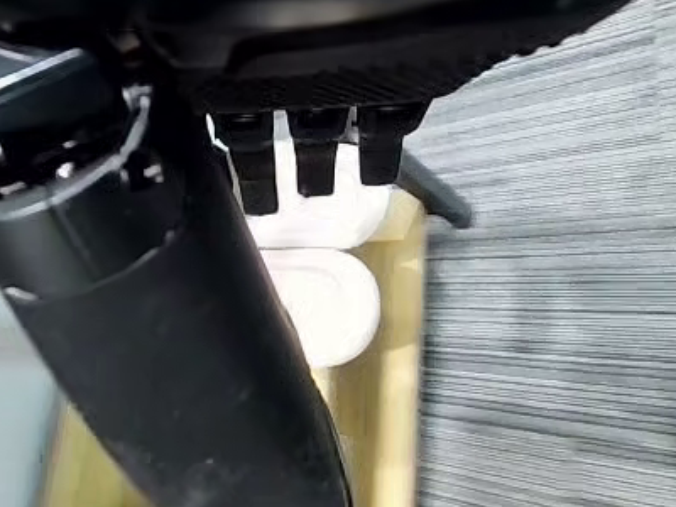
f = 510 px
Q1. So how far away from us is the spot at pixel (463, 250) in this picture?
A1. 687 millimetres

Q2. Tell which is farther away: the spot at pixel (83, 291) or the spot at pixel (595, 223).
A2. the spot at pixel (595, 223)

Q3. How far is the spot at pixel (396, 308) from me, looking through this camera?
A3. 618 millimetres

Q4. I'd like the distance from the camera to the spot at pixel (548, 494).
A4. 600 millimetres

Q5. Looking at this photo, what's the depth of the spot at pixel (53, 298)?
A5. 58 millimetres

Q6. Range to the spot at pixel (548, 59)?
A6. 695 millimetres

